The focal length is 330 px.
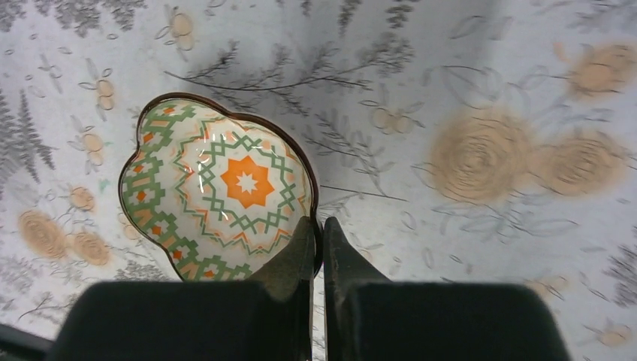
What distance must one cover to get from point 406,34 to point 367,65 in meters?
0.020

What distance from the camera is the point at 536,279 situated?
164 millimetres

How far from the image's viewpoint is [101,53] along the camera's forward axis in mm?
170

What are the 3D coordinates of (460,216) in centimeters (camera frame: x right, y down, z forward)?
(6.9, 1.6, 16.0)

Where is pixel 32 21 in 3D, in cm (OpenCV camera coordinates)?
(-15.4, -8.6, 17.1)

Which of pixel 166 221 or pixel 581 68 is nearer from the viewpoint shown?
pixel 581 68

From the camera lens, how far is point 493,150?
0.146m

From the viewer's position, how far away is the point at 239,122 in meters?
0.154

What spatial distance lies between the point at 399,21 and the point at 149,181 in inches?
5.33

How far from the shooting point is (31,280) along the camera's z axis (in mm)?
256

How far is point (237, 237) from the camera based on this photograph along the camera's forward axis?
6.77 inches

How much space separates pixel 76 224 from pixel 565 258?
0.295 m

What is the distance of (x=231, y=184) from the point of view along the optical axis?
17.0 cm

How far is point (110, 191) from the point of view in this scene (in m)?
0.204

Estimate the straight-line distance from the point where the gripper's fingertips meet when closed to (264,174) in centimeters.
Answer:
4.0

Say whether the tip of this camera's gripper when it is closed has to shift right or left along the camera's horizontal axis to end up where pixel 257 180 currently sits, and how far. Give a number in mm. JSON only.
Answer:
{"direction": "left", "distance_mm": 32}

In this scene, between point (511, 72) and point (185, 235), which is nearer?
point (511, 72)

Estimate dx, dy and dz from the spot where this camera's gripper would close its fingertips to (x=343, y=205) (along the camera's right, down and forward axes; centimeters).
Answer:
(1.2, -0.7, 2.3)

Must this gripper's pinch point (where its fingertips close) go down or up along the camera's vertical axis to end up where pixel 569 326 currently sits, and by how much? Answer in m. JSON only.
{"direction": "down", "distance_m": 0.056}

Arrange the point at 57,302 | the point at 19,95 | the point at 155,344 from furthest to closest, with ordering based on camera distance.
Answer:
the point at 57,302 → the point at 19,95 → the point at 155,344

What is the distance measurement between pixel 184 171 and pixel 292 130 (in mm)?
59

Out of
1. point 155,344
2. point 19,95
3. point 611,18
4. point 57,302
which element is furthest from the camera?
point 57,302

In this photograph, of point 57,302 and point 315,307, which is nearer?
point 315,307

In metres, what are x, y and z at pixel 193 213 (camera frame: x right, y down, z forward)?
(-0.067, 0.015, 0.169)

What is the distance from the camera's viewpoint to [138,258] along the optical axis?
22.0 centimetres

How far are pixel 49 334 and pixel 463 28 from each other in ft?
1.246

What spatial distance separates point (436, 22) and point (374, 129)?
51mm
